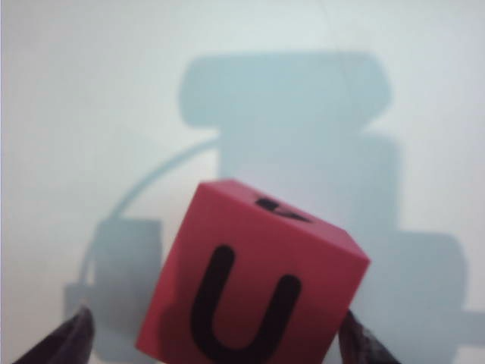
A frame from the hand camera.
how far to the red block located at (260,277) from gripper tips in each direction
Give it in cm.
Answer: Move the gripper 1.2cm right, 1.3cm up and 0.2cm forward.
